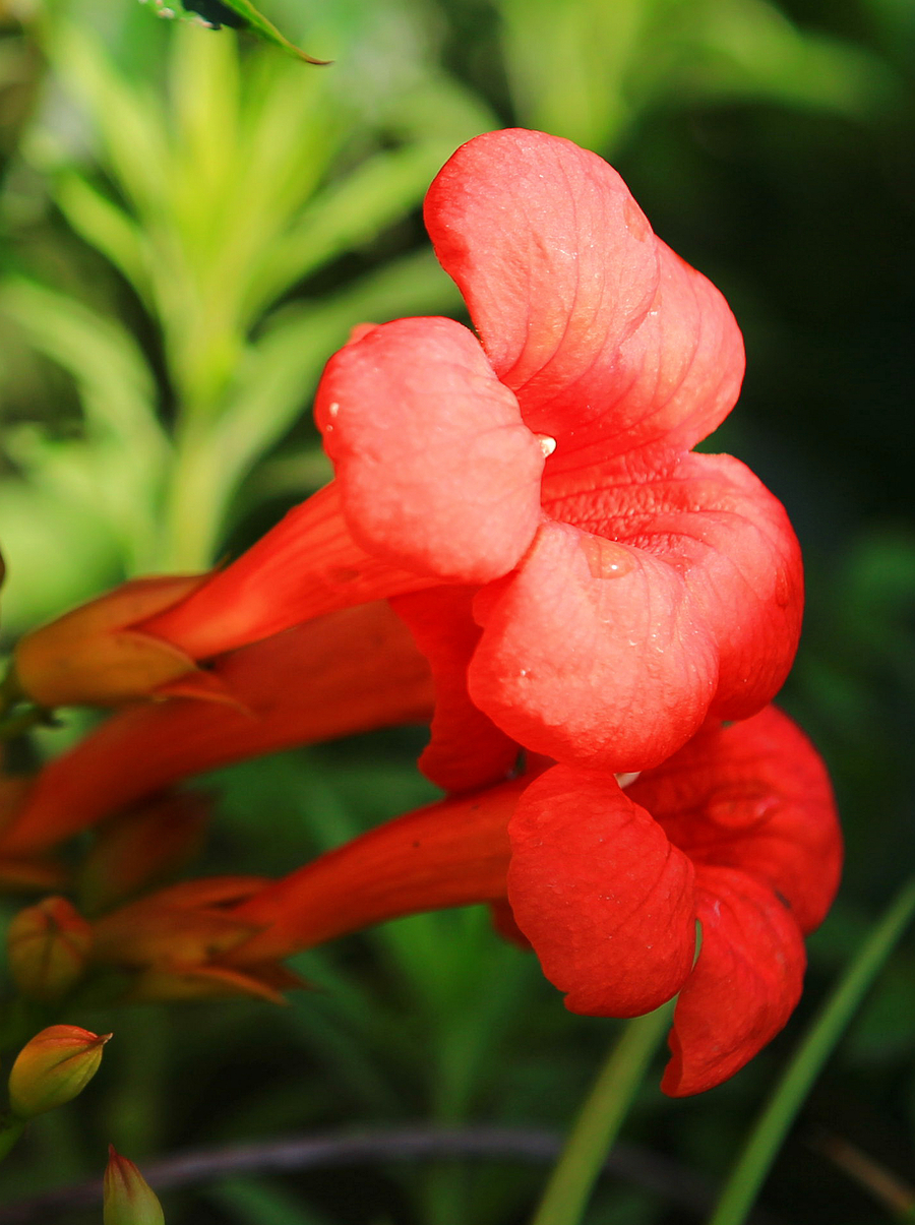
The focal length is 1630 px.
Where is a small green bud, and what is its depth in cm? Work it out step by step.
Location: (54, 1068)
Edges: (10, 1107), (109, 1034)
Size in pixels = √((109 − 10)² + (1107 − 1034)²) = 123 px
True size ≈ 1.1 cm
Distance = focal length × true size / size in pixels = 1630 × 1.1 / 123 = 14.6 cm
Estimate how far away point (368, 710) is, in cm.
17.5
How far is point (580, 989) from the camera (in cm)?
14.1
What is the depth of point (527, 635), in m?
0.134
